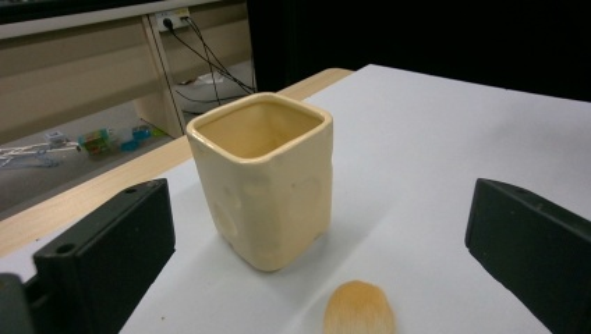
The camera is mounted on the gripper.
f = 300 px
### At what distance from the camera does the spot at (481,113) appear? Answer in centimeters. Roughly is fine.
The spot at (481,113) lies at roughly 43 cm from the camera.

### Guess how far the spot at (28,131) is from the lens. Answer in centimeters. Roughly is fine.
The depth of the spot at (28,131) is 123 cm.

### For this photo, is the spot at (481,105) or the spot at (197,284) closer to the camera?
Between the spot at (481,105) and the spot at (197,284), the one that comes first in depth is the spot at (197,284).

